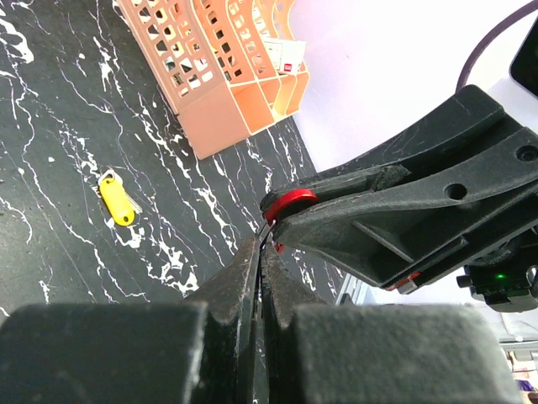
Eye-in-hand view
Tell me the distance from the viewpoint to the yellow-gold key seen at <120, 204>.
Answer: 317 millimeters
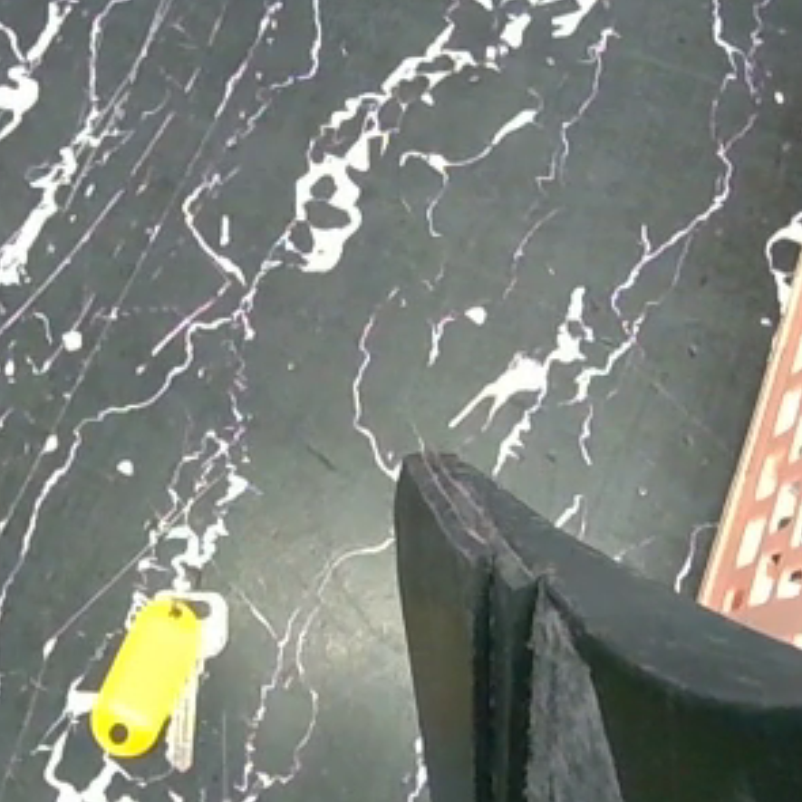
Tell me the distance from the viewpoint to the small yellow key seen at <156, 659>.
Answer: 325 millimeters
